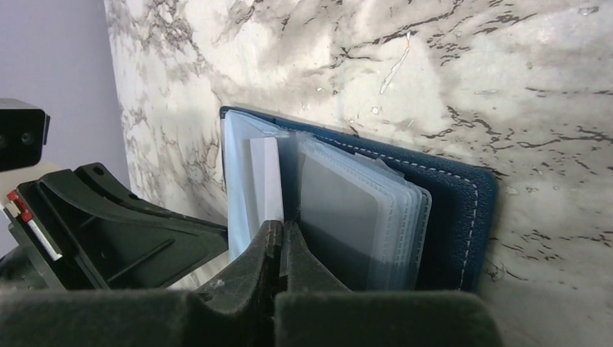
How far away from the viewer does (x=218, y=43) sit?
0.21 m

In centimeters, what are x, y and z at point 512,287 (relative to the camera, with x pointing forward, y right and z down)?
(9.1, 5.3, 2.9)

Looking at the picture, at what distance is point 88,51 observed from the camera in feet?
1.77

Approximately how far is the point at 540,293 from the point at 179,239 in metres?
0.19

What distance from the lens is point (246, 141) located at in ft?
0.59

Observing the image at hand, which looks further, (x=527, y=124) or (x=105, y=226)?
(x=105, y=226)

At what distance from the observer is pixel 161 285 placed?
225mm

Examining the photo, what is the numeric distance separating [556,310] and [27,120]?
285mm

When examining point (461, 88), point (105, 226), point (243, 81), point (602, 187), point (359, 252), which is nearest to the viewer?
point (602, 187)

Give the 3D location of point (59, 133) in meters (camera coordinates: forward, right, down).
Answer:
(0.539, -0.384, -0.063)

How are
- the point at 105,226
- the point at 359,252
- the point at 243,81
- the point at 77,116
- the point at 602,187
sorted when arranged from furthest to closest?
the point at 77,116, the point at 105,226, the point at 243,81, the point at 359,252, the point at 602,187

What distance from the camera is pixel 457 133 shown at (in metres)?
0.10

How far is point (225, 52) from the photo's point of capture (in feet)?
0.68

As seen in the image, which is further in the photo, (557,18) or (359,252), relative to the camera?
(359,252)

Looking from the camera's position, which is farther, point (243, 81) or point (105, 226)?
point (105, 226)

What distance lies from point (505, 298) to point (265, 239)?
0.232 feet

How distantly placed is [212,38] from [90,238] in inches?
5.77

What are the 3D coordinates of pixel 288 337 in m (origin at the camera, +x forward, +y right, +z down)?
(0.031, -0.002, 0.014)

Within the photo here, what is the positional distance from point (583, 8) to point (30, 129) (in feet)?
0.93

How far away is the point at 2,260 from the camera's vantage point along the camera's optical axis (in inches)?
9.23

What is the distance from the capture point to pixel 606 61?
7.1 centimetres

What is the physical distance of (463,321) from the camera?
3.2 cm
